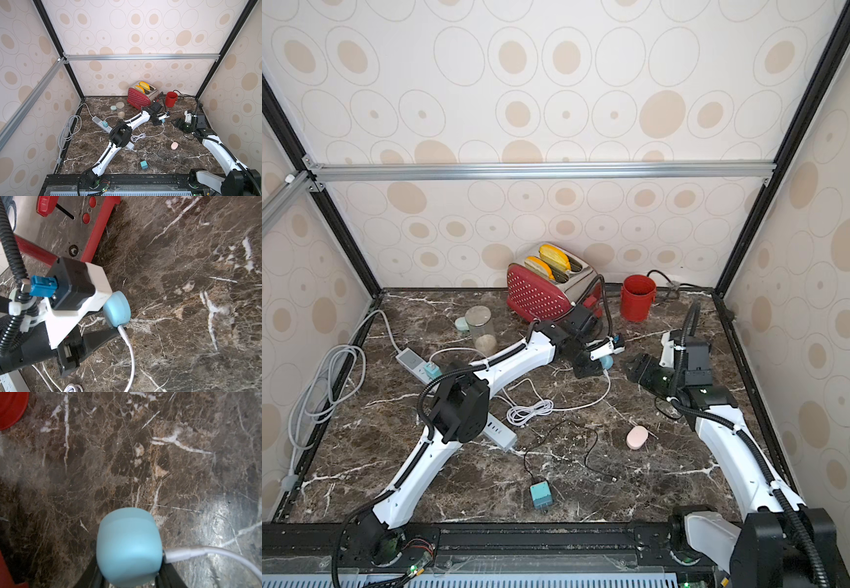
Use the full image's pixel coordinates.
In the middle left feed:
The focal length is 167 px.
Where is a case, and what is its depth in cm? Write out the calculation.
Location: (116, 309)
Endpoints: (103, 314), (129, 304)
Size in pixels = √((129 − 103)² + (314 − 304)²) = 28 px
Actual size ≈ 3.7 cm
Depth = focal length × actual size / size in pixels = 167 × 3.7 / 28 = 22.1 cm
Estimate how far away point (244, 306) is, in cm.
19.0
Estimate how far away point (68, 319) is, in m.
0.150
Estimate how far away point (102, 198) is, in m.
0.299
